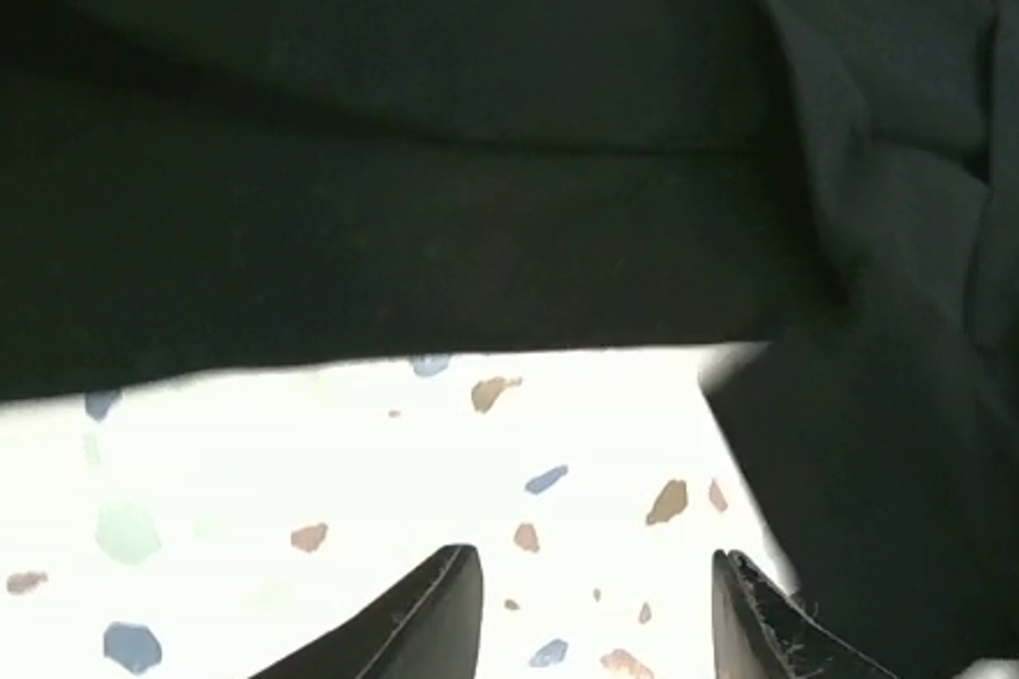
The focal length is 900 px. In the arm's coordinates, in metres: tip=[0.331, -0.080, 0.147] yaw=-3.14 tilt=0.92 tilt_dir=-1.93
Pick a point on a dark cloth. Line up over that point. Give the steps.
Dark cloth: at (241, 109)
Going straight down, the gripper lands at: (415, 493)
Error right in the image ≈ -0.050 m
Error up in the image ≈ 0.108 m
Image right, in the arm's axes = (cos(yaw), sin(yaw)) = (cos(-3.14), sin(-3.14)) = (-1.000, -0.002)
Image up, in the arm's axes = (-sin(yaw), cos(yaw)) = (0.002, -1.000)
Move = error right × image right + error up × image up = -0.050 × (-1.000, -0.002) + 0.108 × (0.002, -1.000) = (0.050, -0.108) m
Target = tip + move = (0.331, -0.080) + (0.050, -0.108) = (0.381, -0.188) m
Distance to move = √(0.050² + (-0.108)²) = 0.119 m
Lined up before moving (within 0.02 m)? 0.119 ≥ 0.02, so no
